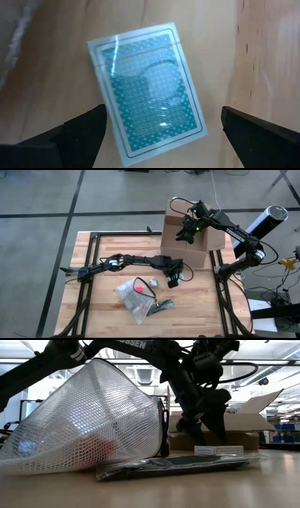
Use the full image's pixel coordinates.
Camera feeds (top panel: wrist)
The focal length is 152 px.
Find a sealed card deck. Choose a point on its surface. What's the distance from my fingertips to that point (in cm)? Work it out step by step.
Where the fingertips would meet: at (165, 112), depth ≈ 11.0 cm
Sealed card deck: at (147, 88), depth ≈ 10.3 cm
Ahead = object depth − fingertip depth = 10.3 − 11.0 = -0.7 cm
Right of the fingertips ≈ -1.2 cm
Down from the fingertips ≈ -1.7 cm
Distance = √(ahead² + right² + down²) = √((-0.7)² + (-1.2)² + (-1.7)²) = 2.2 cm
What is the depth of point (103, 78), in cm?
9.8
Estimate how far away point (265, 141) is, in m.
0.069
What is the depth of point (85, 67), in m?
0.116
